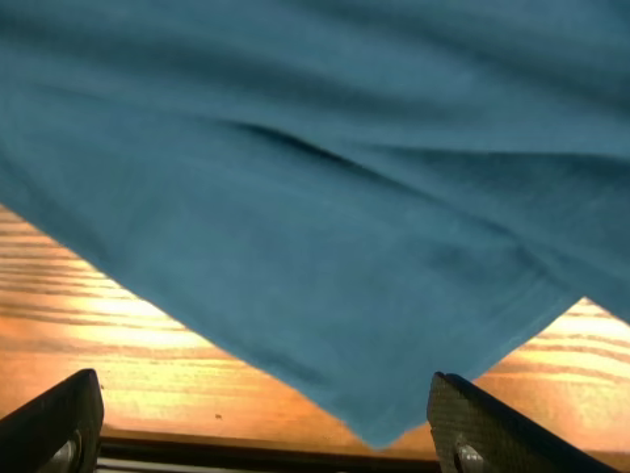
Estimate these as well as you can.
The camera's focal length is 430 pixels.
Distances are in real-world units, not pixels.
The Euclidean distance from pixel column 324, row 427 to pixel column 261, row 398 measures 2.0 inches.
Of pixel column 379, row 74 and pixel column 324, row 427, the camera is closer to pixel column 379, row 74.
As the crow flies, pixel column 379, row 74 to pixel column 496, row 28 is 2.0 inches.
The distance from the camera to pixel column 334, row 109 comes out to 8.1 inches.
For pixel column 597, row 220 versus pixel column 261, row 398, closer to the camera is pixel column 597, row 220.
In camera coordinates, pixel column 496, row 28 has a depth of 7.4 inches.
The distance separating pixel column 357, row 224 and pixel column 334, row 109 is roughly 2.4 inches.
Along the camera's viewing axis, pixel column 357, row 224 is 9.1 inches out.
